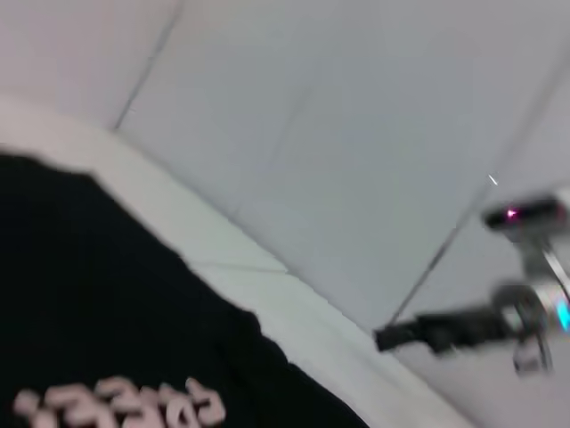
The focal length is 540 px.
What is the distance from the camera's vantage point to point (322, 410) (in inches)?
20.46

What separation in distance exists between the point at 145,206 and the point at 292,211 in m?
0.301

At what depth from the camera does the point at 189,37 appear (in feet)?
3.798

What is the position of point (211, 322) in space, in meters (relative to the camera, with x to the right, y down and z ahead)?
(-0.070, 0.109, 0.565)

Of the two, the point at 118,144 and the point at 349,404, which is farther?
the point at 118,144

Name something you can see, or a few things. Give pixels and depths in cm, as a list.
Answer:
- shirt (98, 302): 46.8 cm

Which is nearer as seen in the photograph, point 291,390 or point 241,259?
point 291,390

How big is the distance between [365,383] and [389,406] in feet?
0.129

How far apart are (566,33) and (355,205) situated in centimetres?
42.2

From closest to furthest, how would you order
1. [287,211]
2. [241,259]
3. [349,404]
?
[349,404], [241,259], [287,211]

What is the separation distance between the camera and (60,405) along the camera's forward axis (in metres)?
0.329

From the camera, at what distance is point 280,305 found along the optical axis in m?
0.788

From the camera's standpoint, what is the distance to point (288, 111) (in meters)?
1.042

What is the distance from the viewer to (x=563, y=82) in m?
0.842

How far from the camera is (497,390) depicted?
83.9 centimetres

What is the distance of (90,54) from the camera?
1.078 meters

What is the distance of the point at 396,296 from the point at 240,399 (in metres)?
0.512

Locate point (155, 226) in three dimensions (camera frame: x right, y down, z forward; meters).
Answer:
(-0.174, 0.012, 0.766)
